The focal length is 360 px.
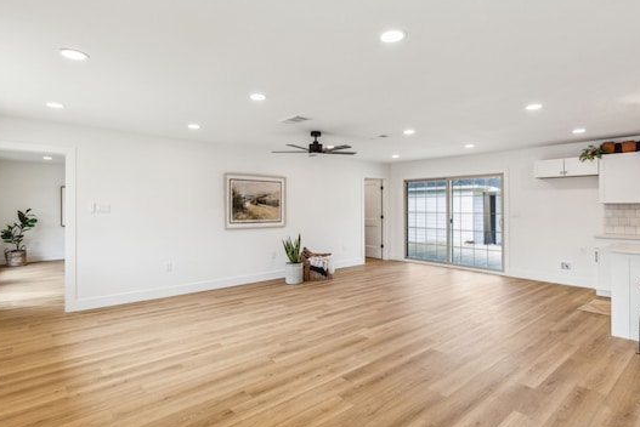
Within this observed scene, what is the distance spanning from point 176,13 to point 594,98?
385 centimetres

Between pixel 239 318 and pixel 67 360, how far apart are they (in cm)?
174

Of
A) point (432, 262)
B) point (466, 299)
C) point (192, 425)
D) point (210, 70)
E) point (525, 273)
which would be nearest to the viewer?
point (192, 425)

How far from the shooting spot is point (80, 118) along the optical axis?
430cm

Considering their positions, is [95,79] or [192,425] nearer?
[192,425]

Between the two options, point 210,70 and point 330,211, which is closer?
point 210,70

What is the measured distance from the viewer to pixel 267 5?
1.90 metres

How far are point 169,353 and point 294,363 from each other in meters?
1.18

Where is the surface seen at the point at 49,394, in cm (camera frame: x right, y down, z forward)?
(-194, 130, 262)

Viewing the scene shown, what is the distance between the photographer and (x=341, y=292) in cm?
568

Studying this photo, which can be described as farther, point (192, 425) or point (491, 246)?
point (491, 246)

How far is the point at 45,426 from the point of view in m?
2.25

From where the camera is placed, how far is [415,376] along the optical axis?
292cm

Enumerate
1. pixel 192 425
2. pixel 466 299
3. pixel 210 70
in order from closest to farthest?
pixel 192 425, pixel 210 70, pixel 466 299

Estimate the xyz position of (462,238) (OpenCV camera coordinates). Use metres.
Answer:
(3.05, 0.53, 7.90)

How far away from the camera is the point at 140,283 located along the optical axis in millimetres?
5263

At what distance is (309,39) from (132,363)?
118 inches

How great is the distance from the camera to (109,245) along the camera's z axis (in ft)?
16.3

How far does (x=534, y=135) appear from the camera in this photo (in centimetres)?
546

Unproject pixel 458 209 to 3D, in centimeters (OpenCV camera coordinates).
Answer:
(300, -10, 795)

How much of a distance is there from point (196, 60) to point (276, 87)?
0.81m

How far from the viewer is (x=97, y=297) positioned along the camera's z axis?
4877 mm

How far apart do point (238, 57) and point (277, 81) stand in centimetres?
56
